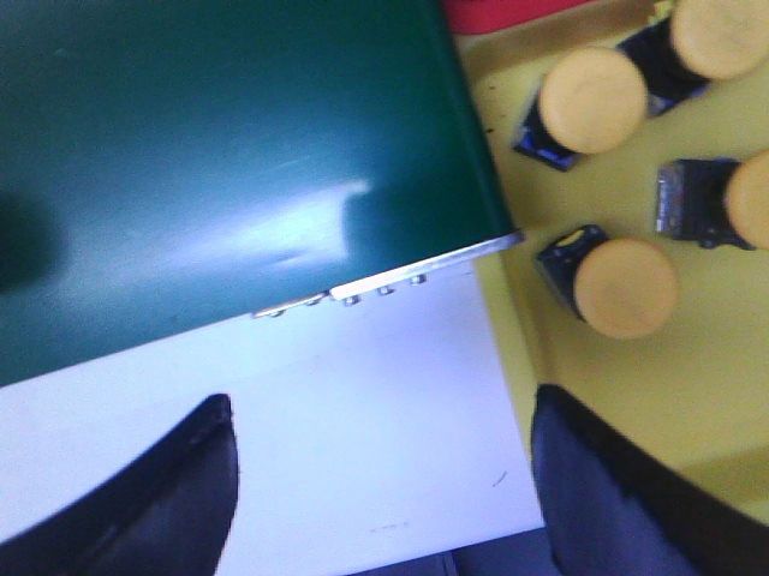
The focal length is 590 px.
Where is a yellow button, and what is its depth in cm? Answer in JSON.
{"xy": [594, 99], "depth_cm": 21.6}
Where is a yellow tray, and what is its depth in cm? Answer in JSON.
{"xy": [685, 389], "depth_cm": 29.9}
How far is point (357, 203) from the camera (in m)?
0.23
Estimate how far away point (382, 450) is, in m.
0.31
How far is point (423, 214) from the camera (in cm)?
22.8
